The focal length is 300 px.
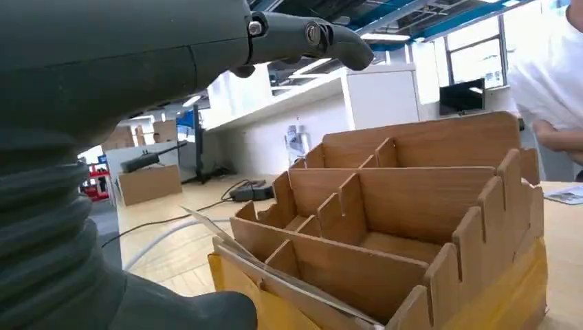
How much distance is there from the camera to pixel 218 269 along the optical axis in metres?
0.266

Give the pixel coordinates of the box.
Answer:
(412, 207)

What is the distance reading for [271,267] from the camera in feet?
0.631

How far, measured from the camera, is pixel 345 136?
313mm

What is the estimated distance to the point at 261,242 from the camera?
0.776 ft

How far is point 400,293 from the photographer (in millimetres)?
145

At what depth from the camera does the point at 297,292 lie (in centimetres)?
15.6
